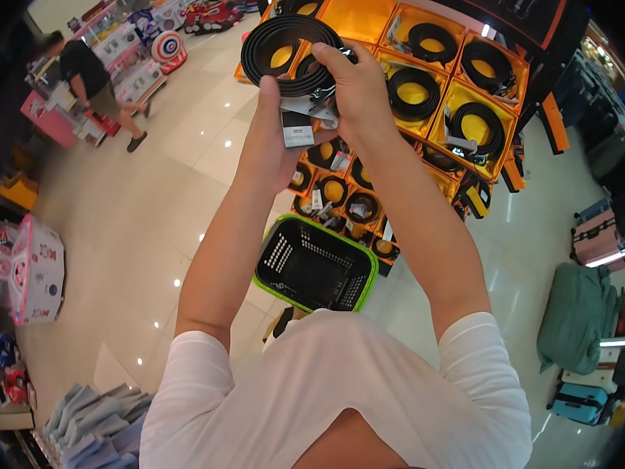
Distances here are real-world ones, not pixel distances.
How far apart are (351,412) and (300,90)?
0.327 meters

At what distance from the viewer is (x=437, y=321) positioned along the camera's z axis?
0.260 m

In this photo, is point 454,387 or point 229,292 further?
point 229,292

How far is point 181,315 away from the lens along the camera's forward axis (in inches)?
11.15

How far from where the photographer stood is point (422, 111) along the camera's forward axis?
1.193 feet

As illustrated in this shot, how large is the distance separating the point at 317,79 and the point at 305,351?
0.342 m

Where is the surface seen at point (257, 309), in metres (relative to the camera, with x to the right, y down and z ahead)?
(-0.340, 0.461, 1.409)

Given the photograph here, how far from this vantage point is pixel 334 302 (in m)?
1.340

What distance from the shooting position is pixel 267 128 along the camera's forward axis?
0.716 feet

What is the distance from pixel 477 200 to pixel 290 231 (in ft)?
2.970

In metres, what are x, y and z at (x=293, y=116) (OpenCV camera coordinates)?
(-0.024, -0.150, 0.277)

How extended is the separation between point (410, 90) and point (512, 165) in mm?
505

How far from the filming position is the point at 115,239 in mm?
1865

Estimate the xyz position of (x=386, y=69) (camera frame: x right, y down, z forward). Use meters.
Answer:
(0.151, -0.338, 0.388)

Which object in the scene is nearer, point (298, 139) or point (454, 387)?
point (454, 387)

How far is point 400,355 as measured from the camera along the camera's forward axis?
0.947 feet

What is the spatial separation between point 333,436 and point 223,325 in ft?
0.696

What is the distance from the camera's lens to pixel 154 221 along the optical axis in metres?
1.689

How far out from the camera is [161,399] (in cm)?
17.3

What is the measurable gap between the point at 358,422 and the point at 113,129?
11.031ft
